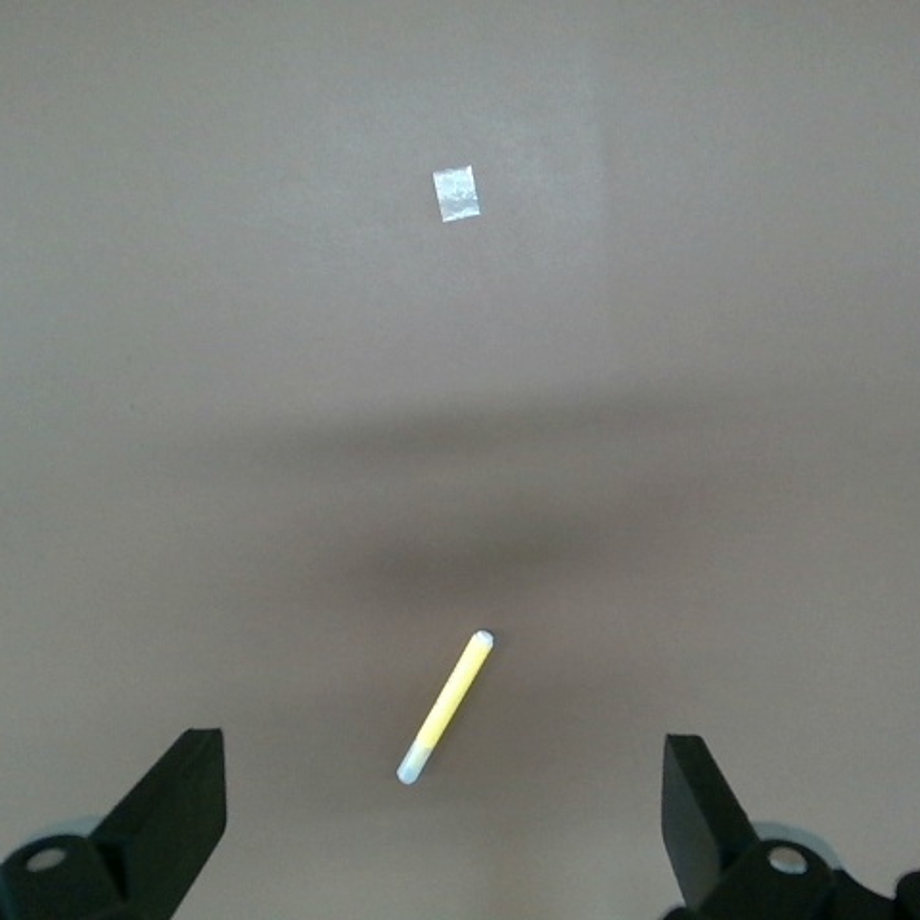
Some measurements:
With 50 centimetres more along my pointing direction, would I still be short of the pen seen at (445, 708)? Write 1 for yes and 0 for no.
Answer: 0
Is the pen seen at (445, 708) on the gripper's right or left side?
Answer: left
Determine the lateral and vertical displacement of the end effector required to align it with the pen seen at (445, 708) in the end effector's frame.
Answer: left 2.4 centimetres / down 14.3 centimetres
